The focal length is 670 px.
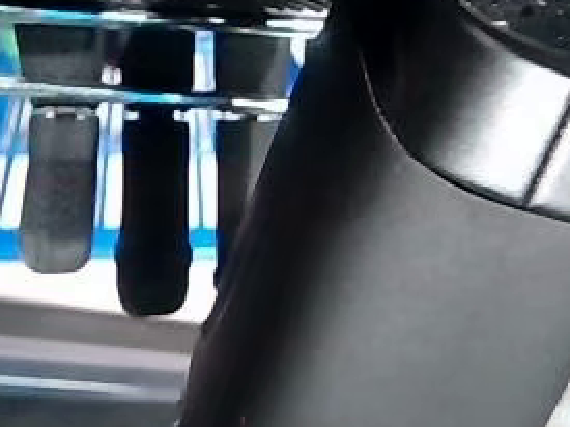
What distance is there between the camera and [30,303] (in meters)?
0.753

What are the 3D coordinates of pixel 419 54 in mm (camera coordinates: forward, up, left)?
(67, 16, -13)

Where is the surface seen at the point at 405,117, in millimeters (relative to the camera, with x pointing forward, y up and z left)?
(69, 10, -12)

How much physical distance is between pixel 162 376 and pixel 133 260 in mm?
607

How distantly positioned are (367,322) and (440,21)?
33 millimetres

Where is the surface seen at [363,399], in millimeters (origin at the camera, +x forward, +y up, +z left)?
(81, -22, -9)

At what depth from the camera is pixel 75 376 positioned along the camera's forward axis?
0.677 metres

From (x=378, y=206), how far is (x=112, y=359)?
0.699 m

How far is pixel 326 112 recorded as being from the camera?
74mm

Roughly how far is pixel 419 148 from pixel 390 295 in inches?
0.67

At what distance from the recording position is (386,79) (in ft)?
0.226

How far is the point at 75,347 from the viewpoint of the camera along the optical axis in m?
0.717

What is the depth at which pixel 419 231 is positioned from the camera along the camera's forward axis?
72 millimetres

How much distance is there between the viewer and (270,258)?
0.268ft

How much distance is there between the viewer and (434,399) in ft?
0.269

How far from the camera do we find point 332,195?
0.074m
